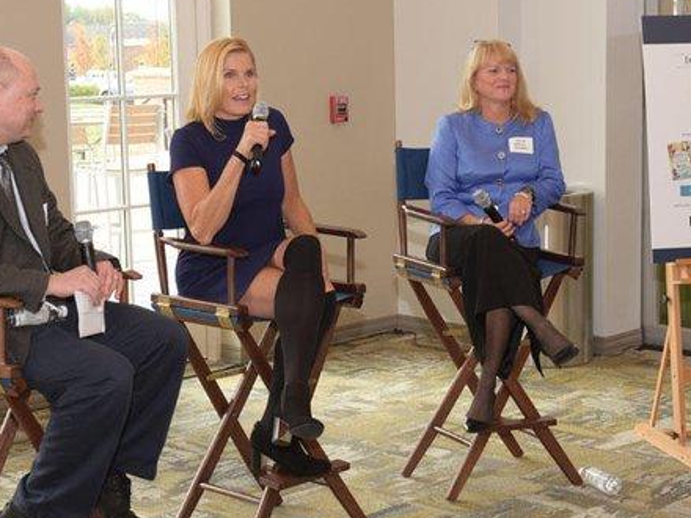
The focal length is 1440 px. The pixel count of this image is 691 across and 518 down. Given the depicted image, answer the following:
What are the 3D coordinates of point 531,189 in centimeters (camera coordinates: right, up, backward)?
(69, 26, -529)

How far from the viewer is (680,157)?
5418 mm

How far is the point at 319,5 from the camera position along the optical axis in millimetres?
7110

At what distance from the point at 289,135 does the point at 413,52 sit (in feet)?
8.30

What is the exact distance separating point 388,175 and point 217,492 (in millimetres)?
3310

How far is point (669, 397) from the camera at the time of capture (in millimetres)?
6157

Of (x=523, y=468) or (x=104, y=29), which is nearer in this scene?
(x=523, y=468)

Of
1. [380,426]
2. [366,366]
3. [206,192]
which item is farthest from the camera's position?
[366,366]

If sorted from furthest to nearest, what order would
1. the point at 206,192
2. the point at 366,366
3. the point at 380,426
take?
the point at 366,366, the point at 380,426, the point at 206,192

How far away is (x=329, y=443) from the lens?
18.3 ft

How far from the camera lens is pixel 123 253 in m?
6.61

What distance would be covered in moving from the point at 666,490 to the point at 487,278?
3.14 ft

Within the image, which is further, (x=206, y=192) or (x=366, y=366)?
(x=366, y=366)

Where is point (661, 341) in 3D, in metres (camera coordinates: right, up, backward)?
(1.57, -0.41, -7.15)

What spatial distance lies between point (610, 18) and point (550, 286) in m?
2.12

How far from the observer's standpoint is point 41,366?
3790mm

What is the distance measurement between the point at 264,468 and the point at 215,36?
2853 mm

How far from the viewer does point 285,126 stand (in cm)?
508

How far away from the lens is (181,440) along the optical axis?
18.5ft

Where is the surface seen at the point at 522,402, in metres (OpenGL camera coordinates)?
(0.62, -0.50, -5.02)

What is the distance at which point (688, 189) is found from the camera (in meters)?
5.42

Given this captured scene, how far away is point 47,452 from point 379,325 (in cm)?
406
